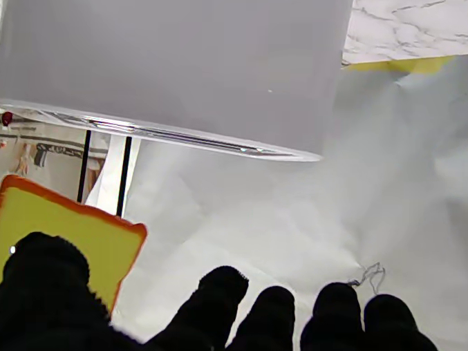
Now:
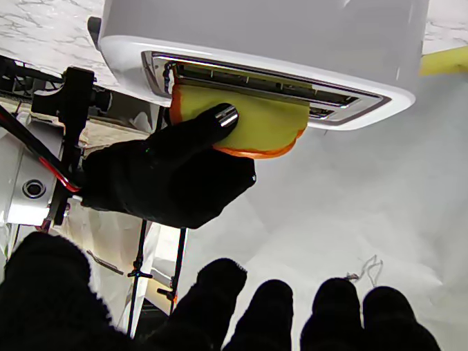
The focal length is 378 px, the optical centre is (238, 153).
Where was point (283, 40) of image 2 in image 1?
[190, 107]
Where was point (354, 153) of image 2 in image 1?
hidden
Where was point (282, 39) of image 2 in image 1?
[190, 107]
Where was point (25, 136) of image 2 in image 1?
moved
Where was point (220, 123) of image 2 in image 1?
moved
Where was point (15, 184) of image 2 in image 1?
moved
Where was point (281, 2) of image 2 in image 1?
[190, 67]
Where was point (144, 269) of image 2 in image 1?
hidden
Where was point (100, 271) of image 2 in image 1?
hidden
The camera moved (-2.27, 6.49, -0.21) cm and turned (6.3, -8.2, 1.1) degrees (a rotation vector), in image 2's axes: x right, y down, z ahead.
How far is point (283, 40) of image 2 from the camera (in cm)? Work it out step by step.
Same point in image 1: (190, 107)
Lens distortion: small
Corrected for the turn = (190, 107) rotated by (-6.3, 8.2, -1.1) degrees = (244, 149)
Shift in y = 149 − 40 = 109 px
Pixels from centre = 149 − 153 = -4 px
Depth = (focal length × move down − pixels from centre × move ahead) / shift = (378 × 6.49 − (-4) × (-0.21)) / 109 = (2453.22 − 0.84) / 109 = 2452.38 / 109 = 22.5 cm
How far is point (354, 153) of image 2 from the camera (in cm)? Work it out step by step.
Same point in image 1: hidden, so can't triangulate
Depth by eye ≈ 85.9 cm
